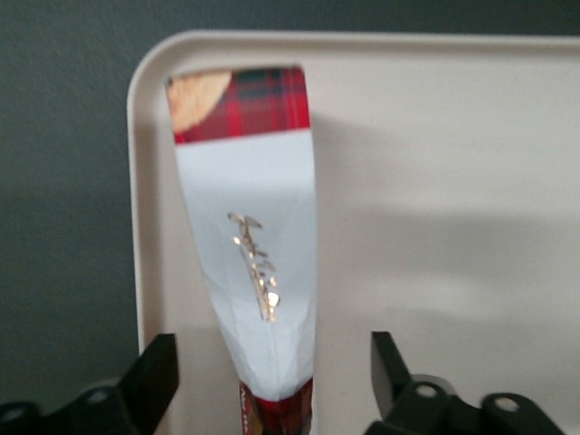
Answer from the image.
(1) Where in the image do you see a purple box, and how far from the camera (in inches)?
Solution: No purple box in view, so I can't say.
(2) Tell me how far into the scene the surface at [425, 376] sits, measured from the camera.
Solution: 8.4 in
